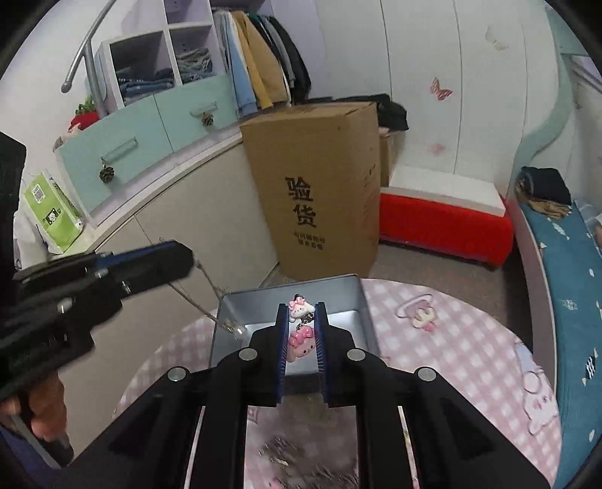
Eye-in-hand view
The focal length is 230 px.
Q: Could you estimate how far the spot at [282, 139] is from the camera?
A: 28.1 inches.
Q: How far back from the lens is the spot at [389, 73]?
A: I'd estimate 35.5 inches.
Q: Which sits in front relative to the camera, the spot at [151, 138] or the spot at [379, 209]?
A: That would be the spot at [151, 138].
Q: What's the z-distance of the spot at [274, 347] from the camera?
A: 3.4 inches.
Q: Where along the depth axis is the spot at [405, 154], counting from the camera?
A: Its depth is about 46.9 inches.
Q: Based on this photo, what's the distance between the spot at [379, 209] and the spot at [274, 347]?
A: The distance is about 42.9 inches.
